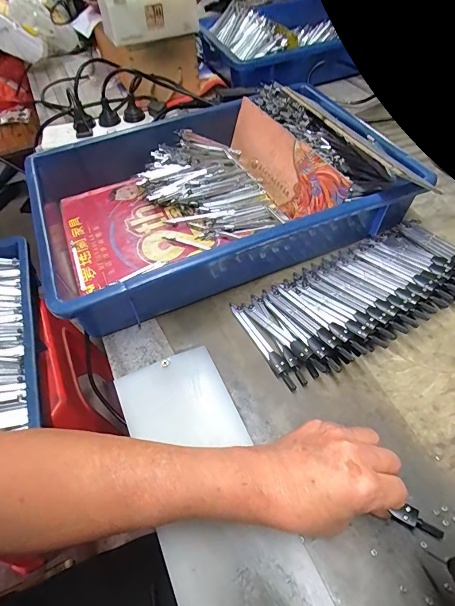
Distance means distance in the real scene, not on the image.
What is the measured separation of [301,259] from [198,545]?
0.987 ft

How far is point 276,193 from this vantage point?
18.59 inches

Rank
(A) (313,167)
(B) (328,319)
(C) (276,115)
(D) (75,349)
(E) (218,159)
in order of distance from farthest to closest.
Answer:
(D) (75,349)
(E) (218,159)
(C) (276,115)
(A) (313,167)
(B) (328,319)

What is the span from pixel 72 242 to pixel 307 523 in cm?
39.5

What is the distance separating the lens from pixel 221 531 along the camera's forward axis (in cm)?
25.6

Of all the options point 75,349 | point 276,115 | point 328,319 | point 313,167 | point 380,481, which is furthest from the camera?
point 75,349

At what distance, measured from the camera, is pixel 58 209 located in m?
0.502

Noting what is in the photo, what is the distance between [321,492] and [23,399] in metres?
0.407

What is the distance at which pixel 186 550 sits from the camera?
0.248 m

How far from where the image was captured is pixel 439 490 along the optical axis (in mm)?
275

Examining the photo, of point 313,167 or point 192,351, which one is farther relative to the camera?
point 313,167

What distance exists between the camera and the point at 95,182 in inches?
19.89

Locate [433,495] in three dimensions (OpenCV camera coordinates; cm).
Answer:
(16.0, 14.9, 27.3)

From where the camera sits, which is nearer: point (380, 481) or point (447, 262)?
point (380, 481)

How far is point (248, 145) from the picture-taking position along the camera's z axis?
502mm

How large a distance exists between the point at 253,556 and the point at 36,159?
487 millimetres

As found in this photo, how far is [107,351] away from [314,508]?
0.241 meters

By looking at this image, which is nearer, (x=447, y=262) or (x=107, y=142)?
(x=447, y=262)

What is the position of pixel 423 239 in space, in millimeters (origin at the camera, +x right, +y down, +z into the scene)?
(224, -73, 404)

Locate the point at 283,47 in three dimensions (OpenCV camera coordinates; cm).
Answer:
(9.3, -42.8, 59.2)

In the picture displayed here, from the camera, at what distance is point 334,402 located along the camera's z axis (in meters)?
0.322

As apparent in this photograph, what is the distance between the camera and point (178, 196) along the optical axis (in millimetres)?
471

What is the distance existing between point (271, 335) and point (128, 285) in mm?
149
